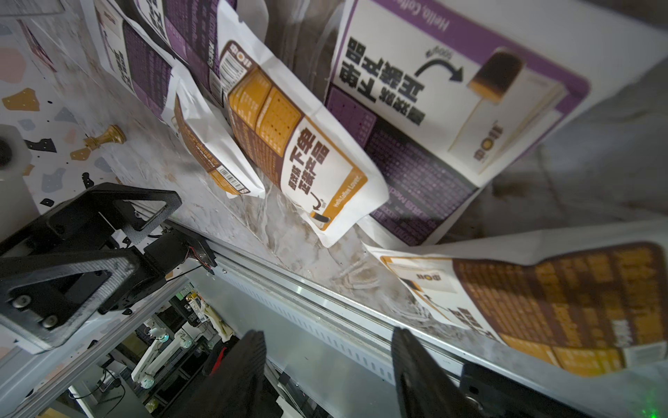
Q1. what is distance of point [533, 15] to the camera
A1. 71 mm.

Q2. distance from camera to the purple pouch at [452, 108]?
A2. About 88 mm from the camera.

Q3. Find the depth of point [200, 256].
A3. Somewhere near 444 mm.

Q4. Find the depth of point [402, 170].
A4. Maybe 117 mm.

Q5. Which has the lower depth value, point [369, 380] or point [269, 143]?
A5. Pretty sure it's point [269, 143].

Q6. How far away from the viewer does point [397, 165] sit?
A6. Close to 117 mm.

